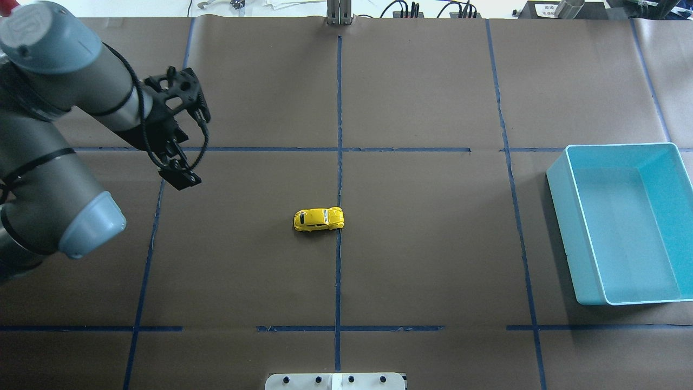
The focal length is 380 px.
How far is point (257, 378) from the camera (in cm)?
72.2
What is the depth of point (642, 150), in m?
0.851
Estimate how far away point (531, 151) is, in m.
0.897
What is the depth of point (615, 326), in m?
0.762
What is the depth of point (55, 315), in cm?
75.8
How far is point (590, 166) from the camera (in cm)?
88.0
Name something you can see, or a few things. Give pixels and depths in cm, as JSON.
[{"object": "aluminium frame post", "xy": [339, 12], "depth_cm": 99.0}, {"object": "turquoise plastic bin", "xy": [624, 212], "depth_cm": 83.9}]
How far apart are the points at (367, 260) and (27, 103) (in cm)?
60.2
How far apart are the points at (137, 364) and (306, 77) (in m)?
0.736
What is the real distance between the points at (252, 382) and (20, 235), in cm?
47.3
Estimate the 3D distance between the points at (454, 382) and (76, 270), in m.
0.801
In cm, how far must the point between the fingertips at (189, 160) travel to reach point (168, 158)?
11.0
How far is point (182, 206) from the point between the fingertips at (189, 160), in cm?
21.1
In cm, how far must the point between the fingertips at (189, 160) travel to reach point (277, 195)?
22.8
